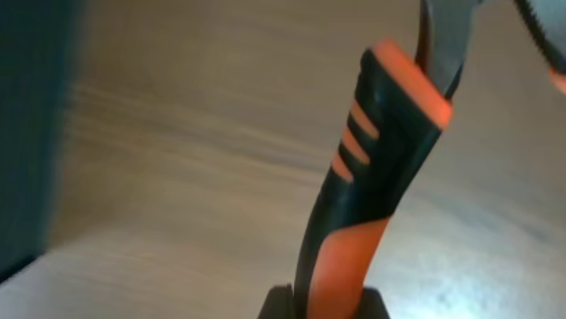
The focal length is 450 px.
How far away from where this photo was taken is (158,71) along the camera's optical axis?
0.905 feet

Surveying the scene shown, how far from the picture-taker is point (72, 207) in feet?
0.996

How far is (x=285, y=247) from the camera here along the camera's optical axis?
0.964 ft

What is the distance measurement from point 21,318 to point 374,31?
306 mm

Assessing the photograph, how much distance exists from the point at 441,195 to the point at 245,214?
0.409 feet

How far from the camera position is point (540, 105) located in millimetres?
254

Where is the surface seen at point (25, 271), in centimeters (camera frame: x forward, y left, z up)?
(31.9, 17.2, -7.5)

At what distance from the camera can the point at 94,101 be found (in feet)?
0.935

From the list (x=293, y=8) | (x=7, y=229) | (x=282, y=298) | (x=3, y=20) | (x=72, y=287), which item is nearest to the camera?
(x=282, y=298)

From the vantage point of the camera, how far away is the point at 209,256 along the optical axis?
0.301 metres

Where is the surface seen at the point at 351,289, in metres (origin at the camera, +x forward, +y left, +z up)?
(0.080, -0.012, -0.023)

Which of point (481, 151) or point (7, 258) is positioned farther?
point (7, 258)

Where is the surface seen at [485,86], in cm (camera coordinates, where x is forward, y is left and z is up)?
(25.6, -12.1, 4.4)

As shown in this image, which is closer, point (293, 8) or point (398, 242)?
point (293, 8)

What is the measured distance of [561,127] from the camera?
256 mm

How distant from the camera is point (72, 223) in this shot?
0.306 metres

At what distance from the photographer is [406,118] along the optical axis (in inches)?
2.74

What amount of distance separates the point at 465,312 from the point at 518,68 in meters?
0.162

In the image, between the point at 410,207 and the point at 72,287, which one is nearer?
the point at 410,207

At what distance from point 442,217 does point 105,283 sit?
0.746ft

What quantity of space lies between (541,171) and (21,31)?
30.5 centimetres

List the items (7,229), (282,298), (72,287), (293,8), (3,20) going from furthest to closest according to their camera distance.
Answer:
(72,287)
(7,229)
(293,8)
(3,20)
(282,298)

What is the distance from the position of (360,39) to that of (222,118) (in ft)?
0.314
